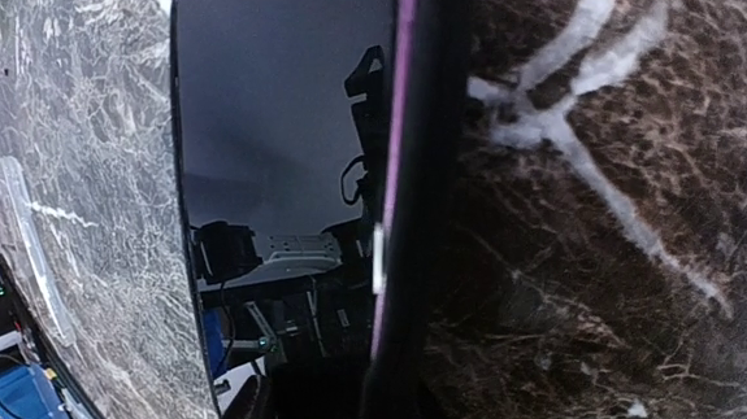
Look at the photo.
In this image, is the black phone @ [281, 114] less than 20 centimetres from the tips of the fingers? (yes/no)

Yes.

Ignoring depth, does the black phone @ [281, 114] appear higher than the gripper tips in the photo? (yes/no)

Yes.

